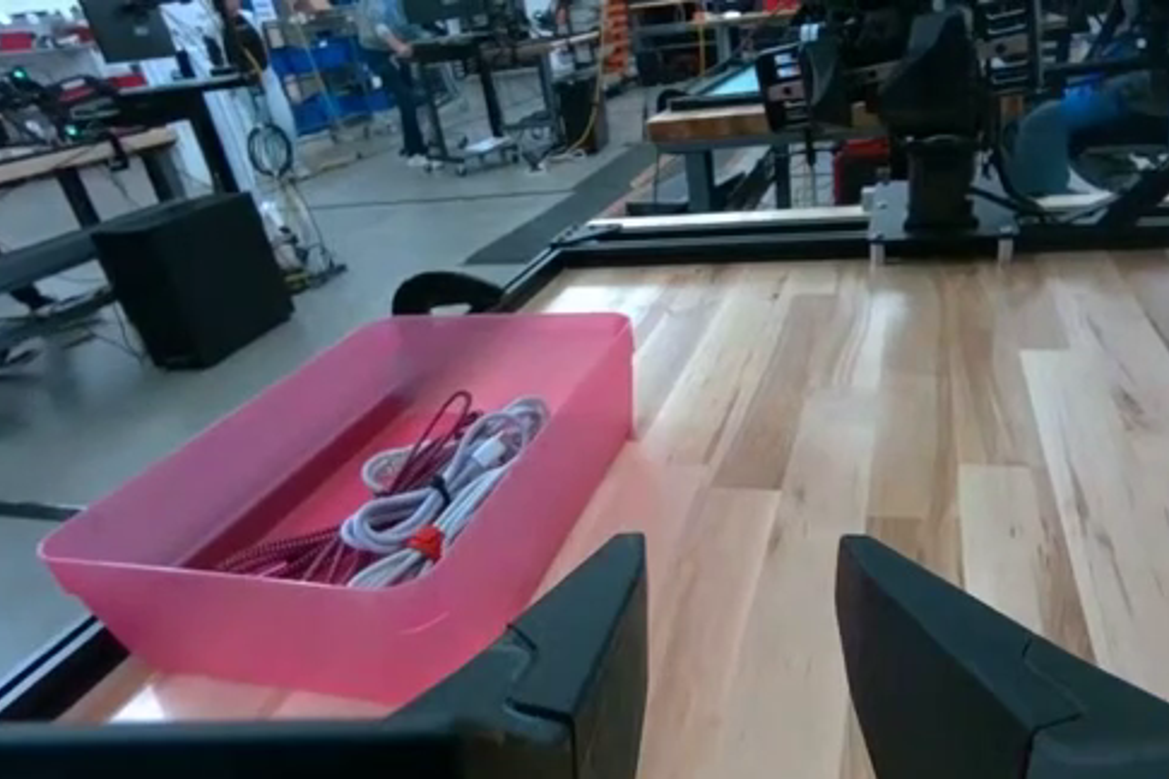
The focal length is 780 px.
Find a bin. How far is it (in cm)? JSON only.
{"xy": [205, 578], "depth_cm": 27.8}
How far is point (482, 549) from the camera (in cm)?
29.8
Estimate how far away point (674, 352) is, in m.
0.56
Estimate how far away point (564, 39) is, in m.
4.61
